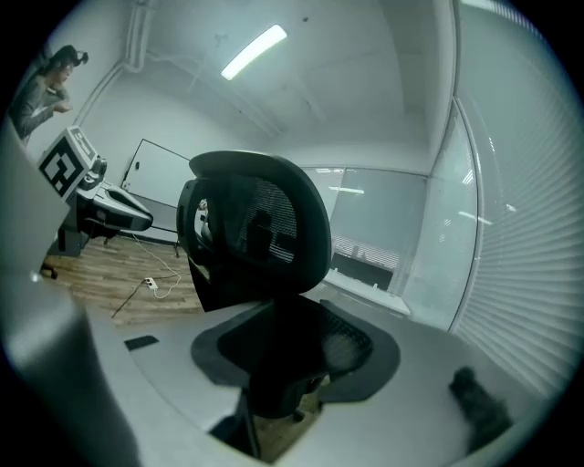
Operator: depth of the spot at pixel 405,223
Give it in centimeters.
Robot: Around 151.3 cm.
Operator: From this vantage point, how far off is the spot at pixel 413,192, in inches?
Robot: Somewhere near 59.4 in.
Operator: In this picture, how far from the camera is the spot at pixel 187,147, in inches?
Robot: That's 89.2 in.
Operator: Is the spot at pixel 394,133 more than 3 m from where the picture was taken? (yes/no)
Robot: no
